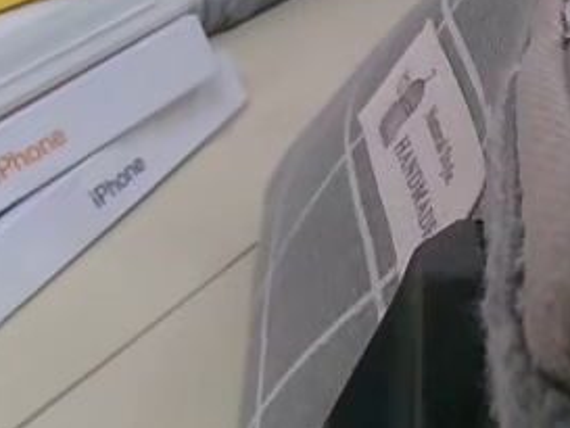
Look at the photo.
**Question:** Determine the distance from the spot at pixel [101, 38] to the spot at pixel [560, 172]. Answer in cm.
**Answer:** 28.7 centimetres

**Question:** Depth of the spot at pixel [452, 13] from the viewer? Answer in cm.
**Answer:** 15.4 centimetres

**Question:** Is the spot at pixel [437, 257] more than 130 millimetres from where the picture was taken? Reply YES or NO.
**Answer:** NO

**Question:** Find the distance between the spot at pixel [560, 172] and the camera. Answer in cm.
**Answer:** 5.9 centimetres

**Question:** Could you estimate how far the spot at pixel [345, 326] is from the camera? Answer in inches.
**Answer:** 5.5 inches

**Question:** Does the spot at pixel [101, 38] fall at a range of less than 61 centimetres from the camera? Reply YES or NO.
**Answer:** YES

